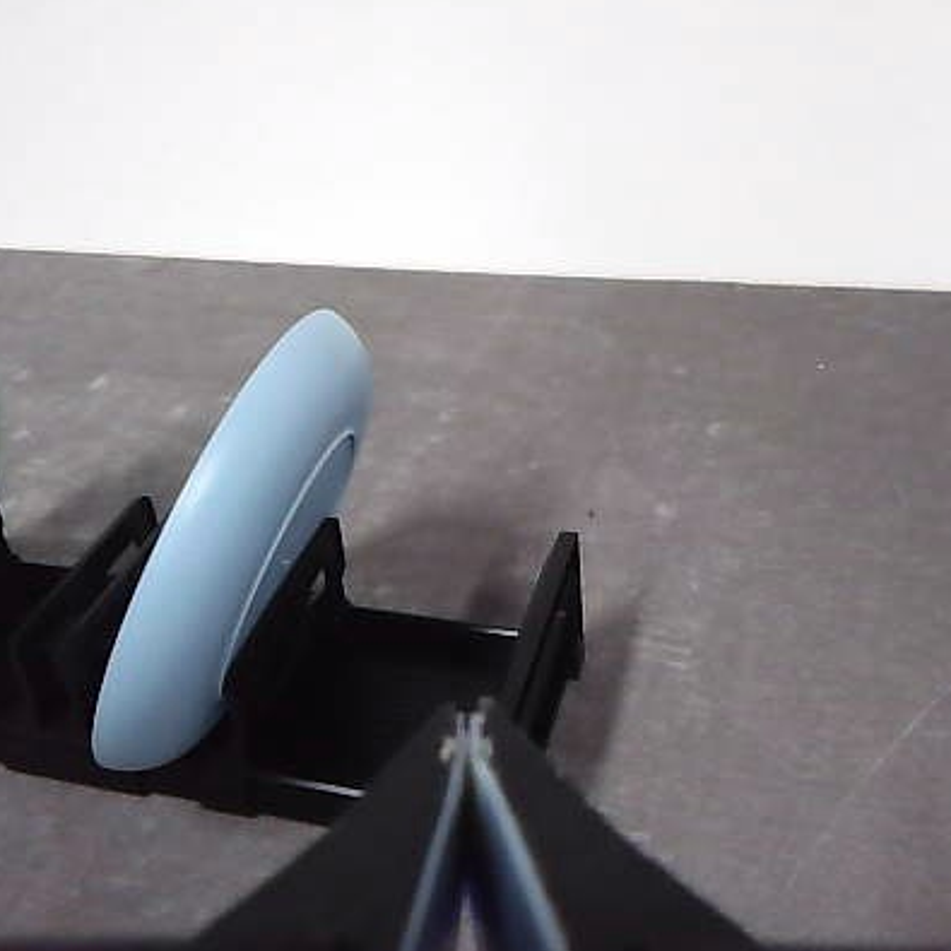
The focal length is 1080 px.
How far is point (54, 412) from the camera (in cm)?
72.5
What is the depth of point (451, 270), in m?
0.85
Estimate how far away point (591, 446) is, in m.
0.64
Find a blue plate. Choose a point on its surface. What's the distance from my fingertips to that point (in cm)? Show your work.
Where the fingertips would meet: at (468, 733), depth ≈ 13.4 cm
Blue plate: at (270, 473), depth ≈ 35.4 cm
Ahead = object depth - fingertip depth = 35.4 - 13.4 = 22.0 cm
Right of the fingertips ≈ -6.5 cm
Down from the fingertips ≈ -4.3 cm
Straight-line distance = sqrt(ahead^2 + right^2 + down^2) = sqrt(22.0^2 + (-6.5)^2 + (-4.3)^2) = 23.3 cm
